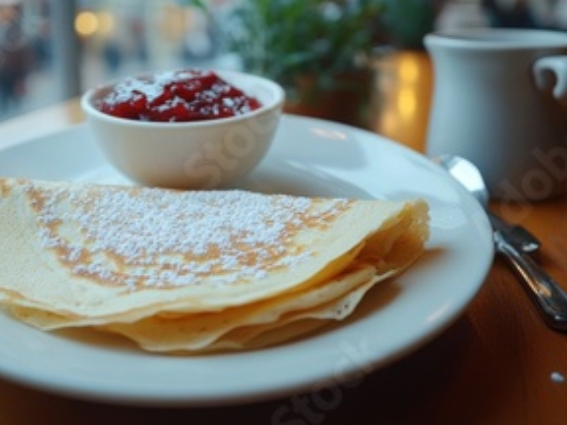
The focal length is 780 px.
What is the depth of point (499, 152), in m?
0.460
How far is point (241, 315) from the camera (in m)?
0.283
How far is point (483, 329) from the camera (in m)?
0.327
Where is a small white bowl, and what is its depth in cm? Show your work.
Position in the image: (189, 138)
Endpoints: (99, 146), (276, 130)
Apparent span = √((276 - 99)² + (146 - 130)²) = 178 px
True span ≈ 10.0 cm
Distance from the camera = focal length · true span / apparent span = 780 · 10.0 / 178 = 43.8 cm
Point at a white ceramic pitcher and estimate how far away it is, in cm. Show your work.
Position in the image: (508, 107)
Endpoints: (475, 30), (550, 197)
Apparent span = √((550 - 475)² + (197 - 30)²) = 183 px
True span ≈ 10.8 cm
Distance from the camera = focal length · true span / apparent span = 780 · 10.8 / 183 = 46.0 cm
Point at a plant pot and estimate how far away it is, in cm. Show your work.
Position in the image: (333, 97)
Endpoints: (286, 101), (371, 95)
Apparent span = √((371 - 286)² + (101 - 95)²) = 85 px
True span ≈ 7.1 cm
Distance from the camera = focal length · true span / apparent span = 780 · 7.1 / 85 = 65.2 cm
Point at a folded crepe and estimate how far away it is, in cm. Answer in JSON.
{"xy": [176, 256], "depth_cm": 32.9}
